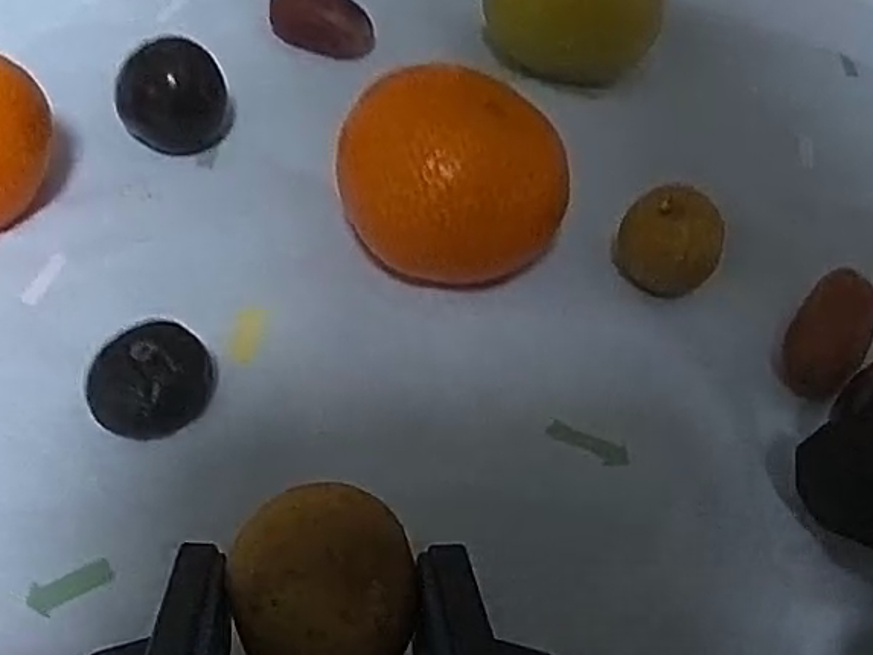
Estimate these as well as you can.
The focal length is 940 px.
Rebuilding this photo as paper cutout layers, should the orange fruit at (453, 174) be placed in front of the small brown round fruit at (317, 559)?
no
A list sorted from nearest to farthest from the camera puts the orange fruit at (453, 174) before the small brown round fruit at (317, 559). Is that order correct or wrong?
wrong
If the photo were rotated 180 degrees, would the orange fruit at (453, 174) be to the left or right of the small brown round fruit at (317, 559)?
left
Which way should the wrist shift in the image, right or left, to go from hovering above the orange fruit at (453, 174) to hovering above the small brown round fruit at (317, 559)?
left
